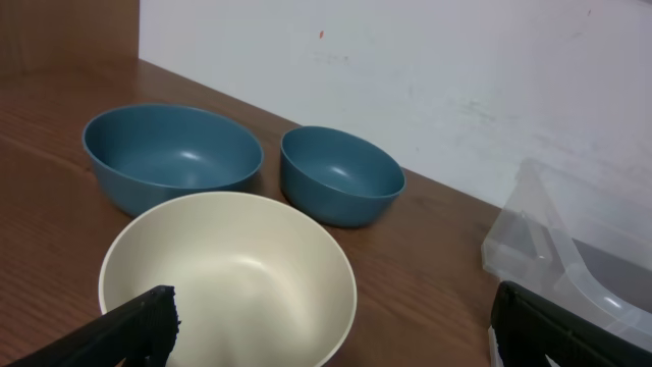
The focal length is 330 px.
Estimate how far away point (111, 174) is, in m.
0.277
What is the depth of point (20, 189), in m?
0.306
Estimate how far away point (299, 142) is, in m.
0.456
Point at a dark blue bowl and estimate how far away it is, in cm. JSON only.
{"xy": [342, 178], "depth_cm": 49.2}
